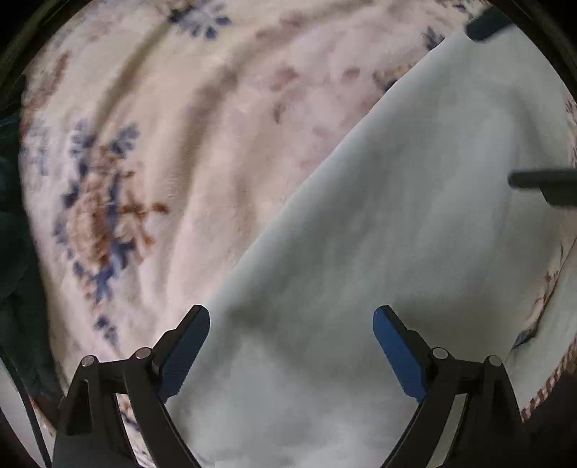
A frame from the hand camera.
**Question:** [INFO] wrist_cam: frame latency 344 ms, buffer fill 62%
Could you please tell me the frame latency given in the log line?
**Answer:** 344 ms

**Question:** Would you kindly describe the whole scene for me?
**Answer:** A soft, pale grey-green piece of clothing lies on a cream fabric printed with pink and blue flowers. Dark gripper fingers reach in from the bottom of the picture, and more dark finger-like parts show at the right edge.

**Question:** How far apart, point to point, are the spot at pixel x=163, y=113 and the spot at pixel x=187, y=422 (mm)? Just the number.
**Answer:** 316

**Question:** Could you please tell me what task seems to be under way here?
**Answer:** Handling or folding a garment

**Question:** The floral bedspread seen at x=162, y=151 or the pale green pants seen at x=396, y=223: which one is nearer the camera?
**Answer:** pale green pants

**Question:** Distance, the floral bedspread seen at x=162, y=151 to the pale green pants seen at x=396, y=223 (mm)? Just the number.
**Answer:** 193

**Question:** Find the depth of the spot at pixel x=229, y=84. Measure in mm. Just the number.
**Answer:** 137

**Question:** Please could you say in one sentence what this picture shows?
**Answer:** It shows dark gripper fingers over a pale grey-green garment spread on a floral-patterned fabric.

